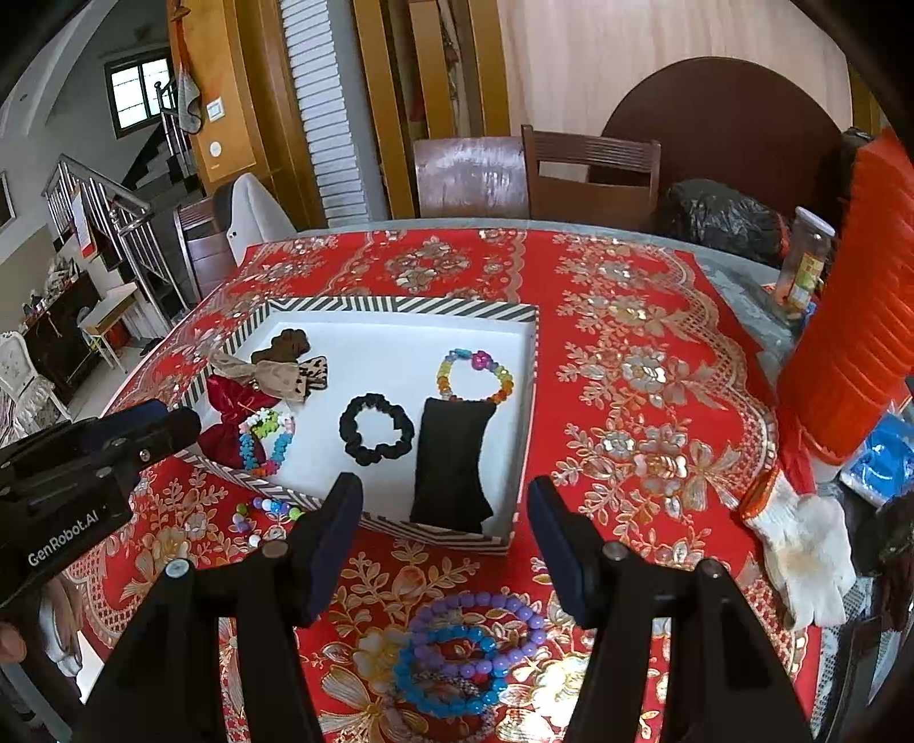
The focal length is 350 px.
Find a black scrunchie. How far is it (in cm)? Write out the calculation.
Pixel: (363, 455)
Edge pixels: (342, 439), (408, 417)
Span in the image = sqrt((408 - 342)^2 + (439 - 417)^2) = 70 px
True span ≈ 5.6 cm
Depth = focal length * true span / span in the image = 350 * 5.6 / 70 = 28.0 cm
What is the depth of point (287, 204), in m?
1.058
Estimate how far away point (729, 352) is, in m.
0.295
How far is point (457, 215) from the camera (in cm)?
98.6
